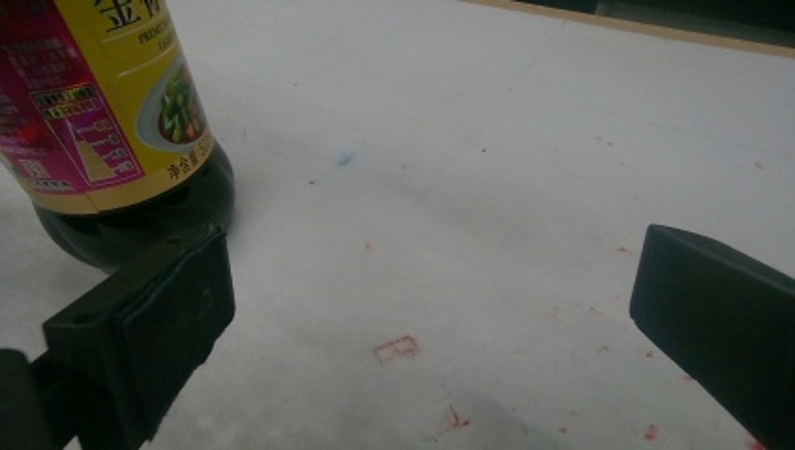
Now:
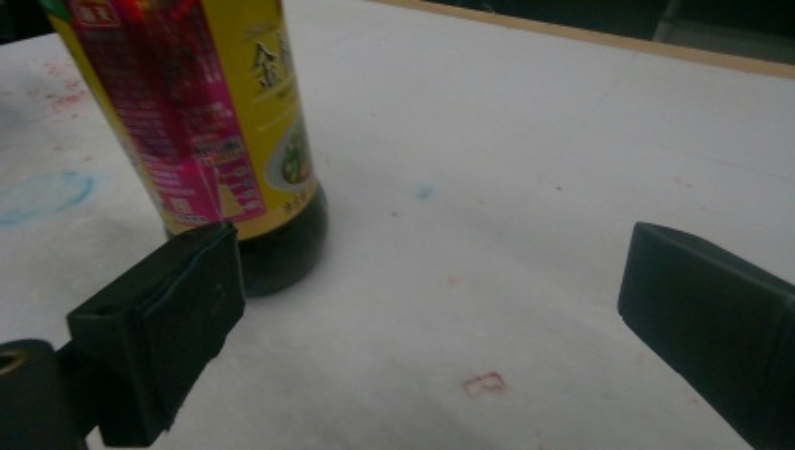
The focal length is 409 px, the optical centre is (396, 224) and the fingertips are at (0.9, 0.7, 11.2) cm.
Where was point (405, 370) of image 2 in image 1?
[313, 340]
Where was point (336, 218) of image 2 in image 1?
[247, 188]
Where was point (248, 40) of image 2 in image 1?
out of view
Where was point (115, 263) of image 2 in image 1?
out of view
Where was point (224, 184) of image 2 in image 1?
[82, 141]
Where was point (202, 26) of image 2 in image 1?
out of view
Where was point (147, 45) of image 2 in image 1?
out of view
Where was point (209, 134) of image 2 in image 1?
[48, 77]
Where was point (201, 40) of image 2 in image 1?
out of view
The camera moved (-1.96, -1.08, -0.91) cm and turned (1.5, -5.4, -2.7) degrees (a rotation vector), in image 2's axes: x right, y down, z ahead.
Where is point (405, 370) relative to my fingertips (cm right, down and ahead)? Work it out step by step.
Same point in image 1: (313, 340)
Lens distortion: small
Corrected for the turn = (313, 340) rotated by (-1.5, 5.4, 2.7) degrees = (346, 347)
Disparity in x = 346 − 405 = -59 px
Pixels from centre = 346 − 396 = -50 px
Depth = (focal length × move right − pixels from centre × move ahead) ÷ disparity = (409 × (-1.96) − (-50) × (-0.91)) ÷ (-59) = (-801.64 − 45.5) ÷ (-59) = -847.14 ÷ (-59) = 14.4 cm
Right of the camera = (x − centre x) × depth ÷ focal length = (405 − 396) × 14.4 ÷ 409 = 0.3 cm
Down from the camera = (y − centre y) × depth ÷ focal length = (370 − 224) × 14.4 ÷ 409 = 5.1 cm
From the fingertips = (right, down, depth) − fingertips = (0.3, 5.1, 14.4) − (0.9, 0.7, 11.2) = (-0.6, 4.4, 3.2) cm
Would closing now pinch that exact spot? no
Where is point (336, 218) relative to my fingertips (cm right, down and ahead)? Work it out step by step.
Same point in image 1: (247, 188)
Lens distortion: small
Corrected for the turn = (247, 188) rotated by (-1.5, 5.4, 2.7) degrees = (291, 194)
Disparity in x = 291 − 336 = -45 px
Pixels from centre = 291 − 396 = -105 px
Depth = (focal length × move right − pixels from centre × move ahead) ÷ disparity = (409 × (-1.96) − (-105) × (-0.91)) ÷ (-45) = (-801.64 − 95.55) ÷ (-45) = -897.19 ÷ (-45) = 19.9 cm
Right of the camera = (x − centre x) × depth ÷ focal length = (336 − 396) × 19.9 ÷ 409 = -2.9 cm
Down from the camera = (y − centre y) × depth ÷ focal length = (218 − 224) × 19.9 ÷ 409 = -0.3 cm
From the fingertips = (right, down, depth) − fingertips = (-2.9, -0.3, 19.9) − (0.9, 0.7, 11.2) = (-3.8, -1.0, 8.7) cm
Would closing now pinch that exact spot? no
